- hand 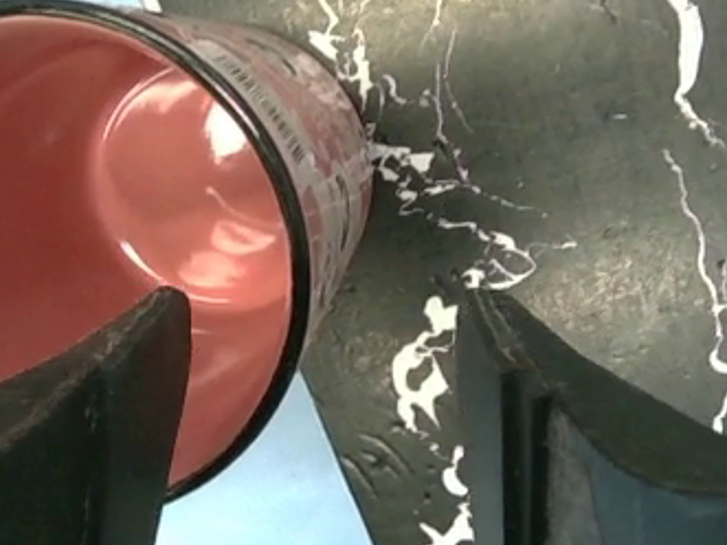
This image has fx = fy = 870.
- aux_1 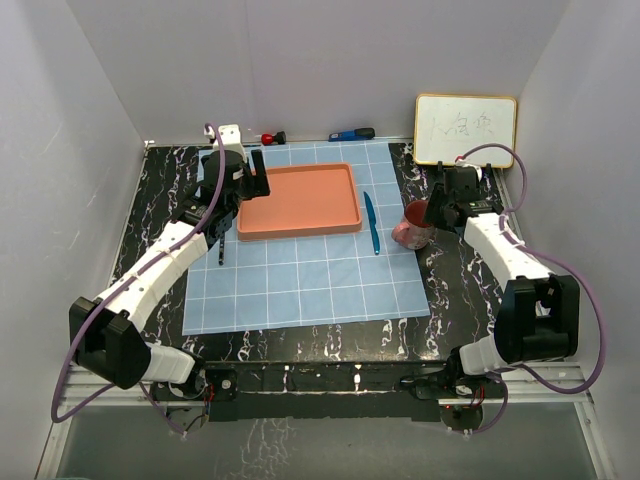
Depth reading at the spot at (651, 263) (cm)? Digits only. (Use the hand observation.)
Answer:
25
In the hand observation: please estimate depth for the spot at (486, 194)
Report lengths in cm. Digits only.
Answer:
25
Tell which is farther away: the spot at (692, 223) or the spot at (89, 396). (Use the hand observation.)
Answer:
spot at (692, 223)
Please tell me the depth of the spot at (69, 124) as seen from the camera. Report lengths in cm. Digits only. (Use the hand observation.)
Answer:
22
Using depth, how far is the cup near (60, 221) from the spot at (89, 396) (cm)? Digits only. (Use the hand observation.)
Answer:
14
